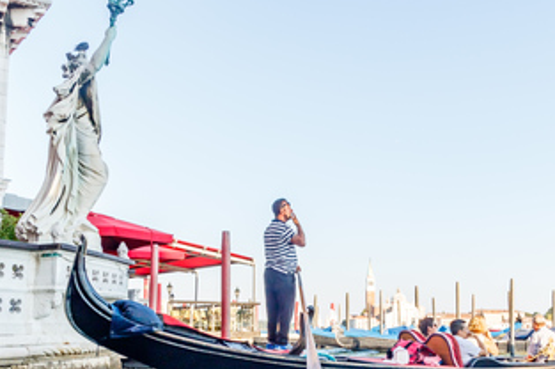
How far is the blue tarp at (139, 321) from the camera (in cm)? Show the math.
Opposite edges: (110, 321), (162, 321)
Real size: about 36.1 cm
Apparent size = 162 - 110 = 52 px
Focal length: about 640 px
Distance = focal length * real size / apparent size = 640 * 36.1 / 52 = 444.3 cm
